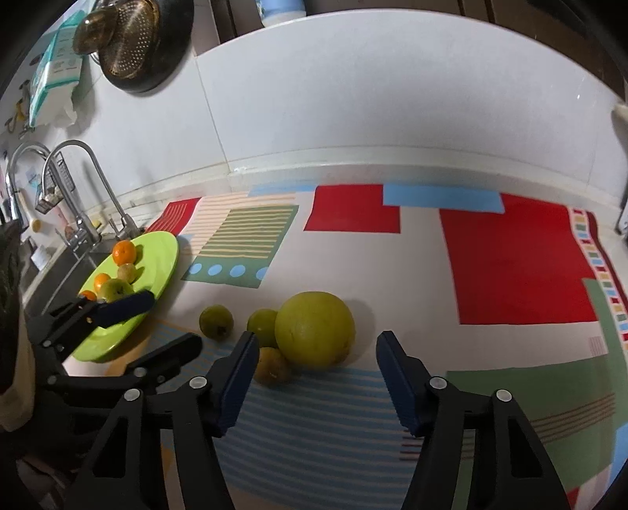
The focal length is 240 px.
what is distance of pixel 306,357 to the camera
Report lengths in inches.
About 5.1 inches from the camera.
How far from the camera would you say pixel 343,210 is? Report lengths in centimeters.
About 27.5 centimeters from the camera.
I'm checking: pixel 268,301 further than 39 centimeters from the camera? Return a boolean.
false
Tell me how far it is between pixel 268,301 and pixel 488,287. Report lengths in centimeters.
approx 19.1 centimeters
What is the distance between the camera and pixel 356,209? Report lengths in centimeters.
Looks like 27.1 centimeters.
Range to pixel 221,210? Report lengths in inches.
The depth is 13.2 inches.
